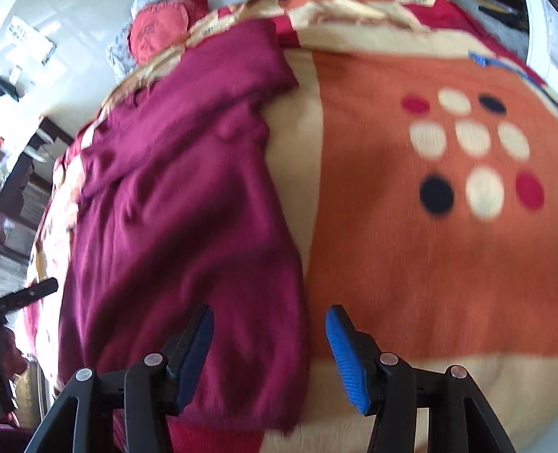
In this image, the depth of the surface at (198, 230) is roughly 16.5 centimetres.
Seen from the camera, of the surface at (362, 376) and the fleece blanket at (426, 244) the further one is the fleece blanket at (426, 244).
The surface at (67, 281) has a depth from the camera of 26.4 centimetres.
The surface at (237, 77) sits 23.2 centimetres from the camera.
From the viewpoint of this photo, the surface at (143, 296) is 17.2 centimetres away.
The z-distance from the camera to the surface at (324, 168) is 19.2 centimetres.
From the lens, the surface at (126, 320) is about 17.1 centimetres away.
